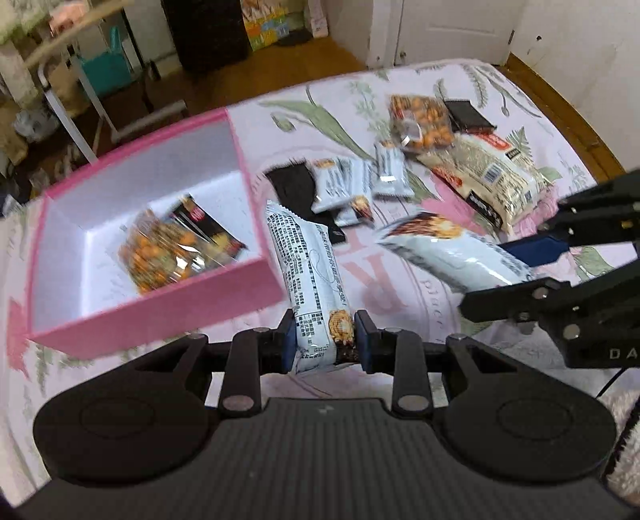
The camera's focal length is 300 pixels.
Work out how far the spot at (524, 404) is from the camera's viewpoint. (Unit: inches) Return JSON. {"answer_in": 2.0}
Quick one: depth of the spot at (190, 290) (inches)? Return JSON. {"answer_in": 8.8}
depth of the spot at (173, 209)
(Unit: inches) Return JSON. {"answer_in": 14.0}
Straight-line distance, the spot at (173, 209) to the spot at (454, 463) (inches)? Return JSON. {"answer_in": 15.6}
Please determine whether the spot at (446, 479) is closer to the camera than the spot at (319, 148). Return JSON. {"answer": true}
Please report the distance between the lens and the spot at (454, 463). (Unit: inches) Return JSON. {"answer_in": 1.6}
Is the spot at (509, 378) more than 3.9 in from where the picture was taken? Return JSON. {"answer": false}
